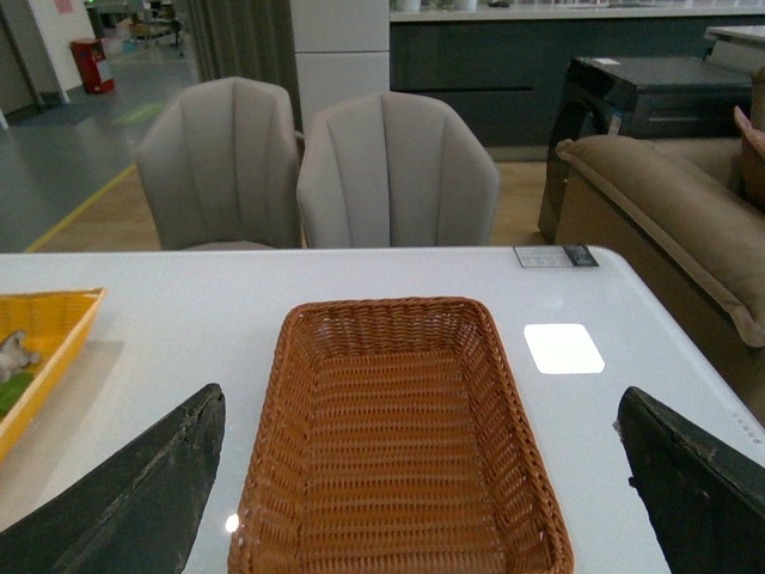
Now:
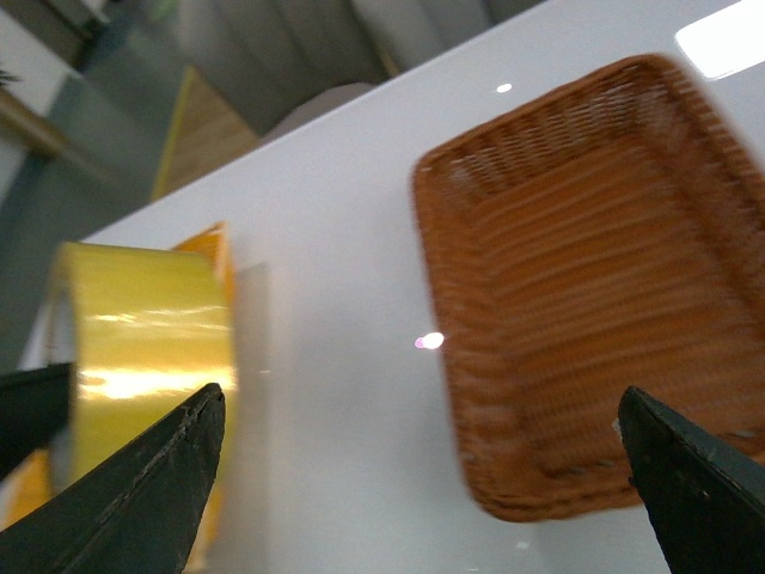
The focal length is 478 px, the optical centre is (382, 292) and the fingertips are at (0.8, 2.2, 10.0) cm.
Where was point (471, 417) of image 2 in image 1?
[257, 512]
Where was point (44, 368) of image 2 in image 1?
out of view
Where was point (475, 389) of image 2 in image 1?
[269, 491]
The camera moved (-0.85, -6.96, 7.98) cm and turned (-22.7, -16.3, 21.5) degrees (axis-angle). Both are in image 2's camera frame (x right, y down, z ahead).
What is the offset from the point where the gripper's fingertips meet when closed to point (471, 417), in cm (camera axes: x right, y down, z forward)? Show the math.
In image 1: (257, 512)
Lens distortion: small
Without the rotation = (257, 512) rotated by (22.7, 16.3, -21.5) degrees = (445, 313)
Shift in y = 313 - 417 = -104 px
Pixels from centre = 313 - 292 = 21 px
Depth = (focal length * move down - pixels from centre * move ahead) / shift = (478 * (-6.96) - 21 * 7.98) / (-104) = (-3326.88 - 167.58) / (-104) = -3494.46 / (-104) = 33.6 cm
Right of the camera = (x - centre x) * depth / focal length = (471 - 382) * 33.6 / 478 = 6.3 cm
Down from the camera = (y - centre y) * depth / focal length = (417 - 292) * 33.6 / 478 = 8.8 cm
Offset = (right, down, depth) - fingertips = (6.3, 8.8, 33.6) - (0.8, 2.2, 10.0) = (5.5, 6.6, 23.6) cm
Between the fingers? no
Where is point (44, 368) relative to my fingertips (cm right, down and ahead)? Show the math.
In image 1: out of view, so can't triangulate
Depth ~ 19.5 cm
Right of the camera ~ -14.0 cm
Down from the camera ~ 3.2 cm
Offset = (right, down, depth) - fingertips = (-14.0, 3.2, 19.5) - (0.8, 2.2, 10.0) = (-14.8, 1.0, 9.5) cm
Between the fingers? no
